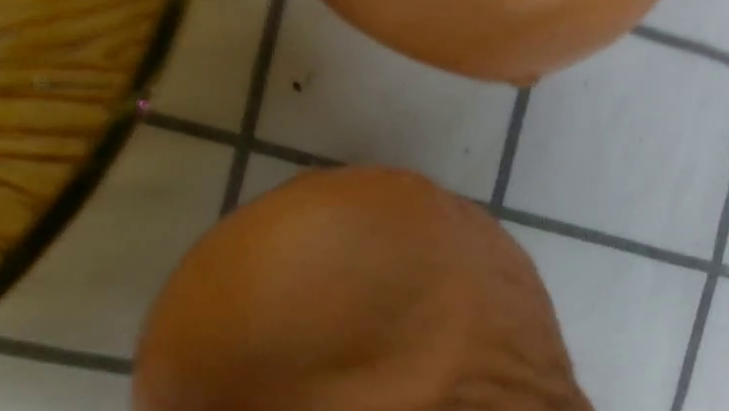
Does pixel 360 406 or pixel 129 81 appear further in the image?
pixel 129 81

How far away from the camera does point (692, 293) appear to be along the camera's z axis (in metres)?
0.184

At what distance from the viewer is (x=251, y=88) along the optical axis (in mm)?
155

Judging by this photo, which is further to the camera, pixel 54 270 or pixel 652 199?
pixel 652 199

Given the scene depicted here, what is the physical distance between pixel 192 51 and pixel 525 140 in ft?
0.210

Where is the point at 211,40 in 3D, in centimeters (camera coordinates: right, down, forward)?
(-2.6, -2.8, 15.3)

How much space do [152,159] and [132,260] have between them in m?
0.017

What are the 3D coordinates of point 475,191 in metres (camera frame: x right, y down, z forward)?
(0.021, -0.003, 0.168)

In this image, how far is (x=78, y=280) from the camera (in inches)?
5.67

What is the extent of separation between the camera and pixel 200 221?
151 millimetres

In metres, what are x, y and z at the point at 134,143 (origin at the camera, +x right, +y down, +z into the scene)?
(-0.038, -0.010, 0.148)

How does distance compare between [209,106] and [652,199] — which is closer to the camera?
[209,106]

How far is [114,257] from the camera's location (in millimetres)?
146

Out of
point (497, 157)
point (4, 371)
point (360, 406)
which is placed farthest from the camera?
point (497, 157)

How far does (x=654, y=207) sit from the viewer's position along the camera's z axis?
0.595 ft

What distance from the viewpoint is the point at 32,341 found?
0.141 meters

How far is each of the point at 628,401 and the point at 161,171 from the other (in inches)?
3.99

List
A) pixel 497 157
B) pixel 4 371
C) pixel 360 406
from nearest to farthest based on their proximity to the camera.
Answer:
pixel 360 406 → pixel 4 371 → pixel 497 157

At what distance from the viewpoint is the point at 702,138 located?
0.609ft

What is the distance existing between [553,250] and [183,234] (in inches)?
2.79

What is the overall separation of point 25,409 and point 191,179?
4.6 cm

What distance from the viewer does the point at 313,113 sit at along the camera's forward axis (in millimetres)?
159

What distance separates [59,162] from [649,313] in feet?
0.379
